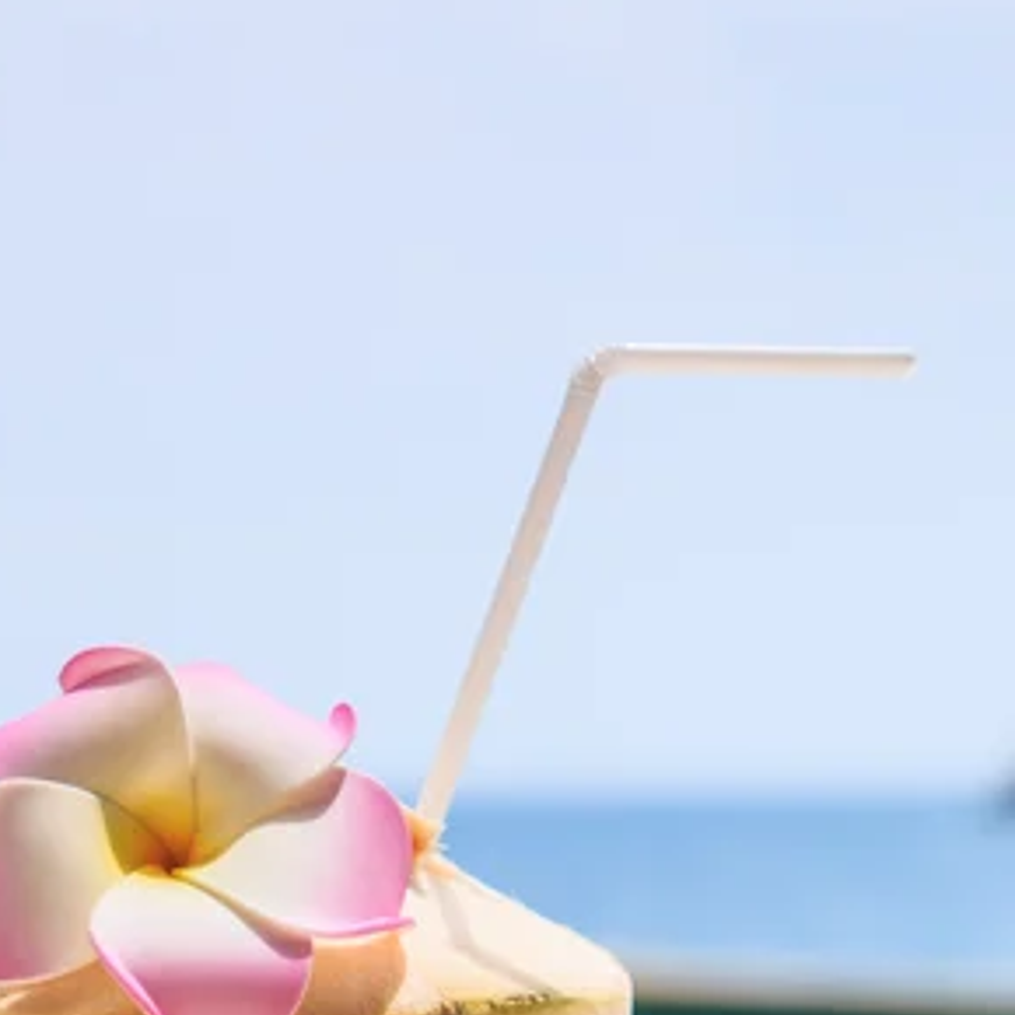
How far into the scene is the white drinking straw, counting from the camera? Roughly is fine. Tell me briefly.
21in from the camera.
Work out how far the plumeria flower seen at <173, 848> is from the camera's viewpoint. Roughly is fine. Tell me briefly.
The camera is 21in from the plumeria flower seen at <173, 848>.
For this image, determine the depth of pixel <5, 862>. Roughly is fine. Tell me briefly.
20in.
